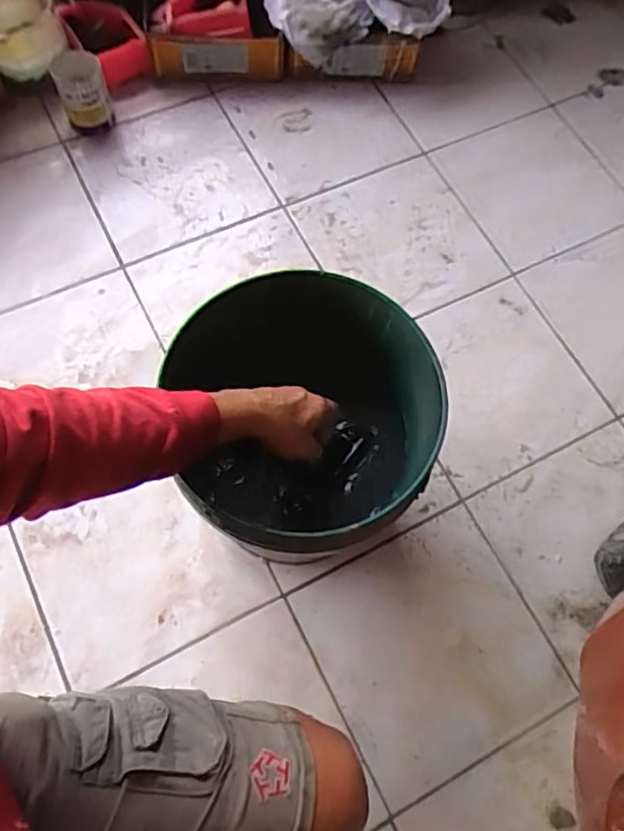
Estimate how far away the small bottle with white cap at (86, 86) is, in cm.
110.3
